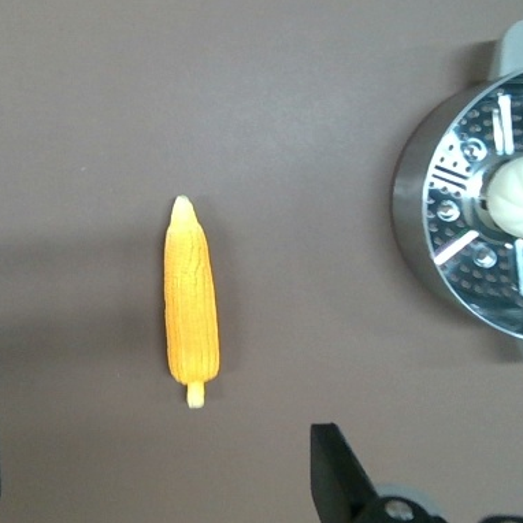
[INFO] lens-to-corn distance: 49.1 cm
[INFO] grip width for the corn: 4.5 cm
